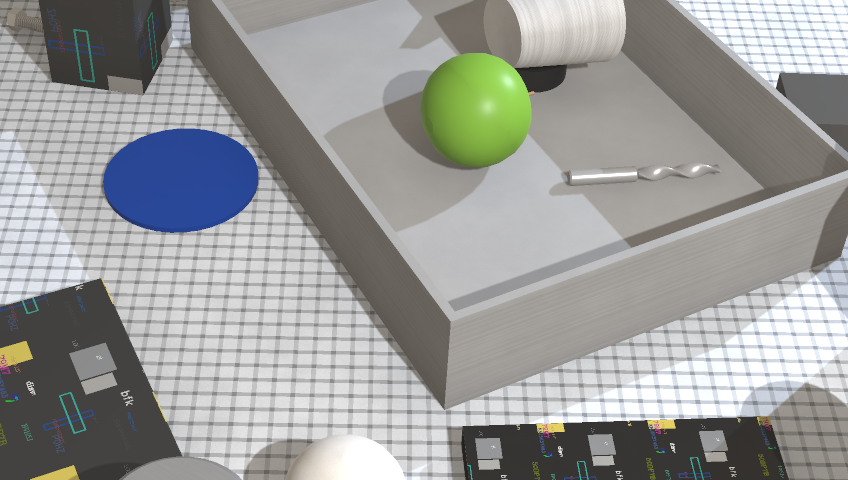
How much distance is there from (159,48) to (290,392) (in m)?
0.342

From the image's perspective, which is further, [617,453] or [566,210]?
[566,210]

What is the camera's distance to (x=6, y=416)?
2.608 ft

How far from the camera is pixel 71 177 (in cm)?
100.8

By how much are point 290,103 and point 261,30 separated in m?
0.199

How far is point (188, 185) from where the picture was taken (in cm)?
100.1

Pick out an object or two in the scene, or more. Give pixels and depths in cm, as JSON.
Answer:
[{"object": "cup", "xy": [554, 31], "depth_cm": 103.3}]

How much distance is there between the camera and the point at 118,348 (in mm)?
834

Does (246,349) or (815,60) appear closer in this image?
(246,349)

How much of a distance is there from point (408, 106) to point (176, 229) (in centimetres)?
20.5

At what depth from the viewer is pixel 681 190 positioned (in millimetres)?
1018

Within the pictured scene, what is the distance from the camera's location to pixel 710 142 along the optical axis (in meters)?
1.058

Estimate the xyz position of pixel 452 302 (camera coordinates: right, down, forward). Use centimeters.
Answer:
(1.8, 3.9, 93.0)

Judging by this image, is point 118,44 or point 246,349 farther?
point 118,44

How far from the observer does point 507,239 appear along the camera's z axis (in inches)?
38.39

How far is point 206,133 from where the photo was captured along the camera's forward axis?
104.2 cm

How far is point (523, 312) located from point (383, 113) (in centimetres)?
27.3

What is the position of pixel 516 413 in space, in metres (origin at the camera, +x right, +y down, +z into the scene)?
(0.054, 0.102, 0.870)
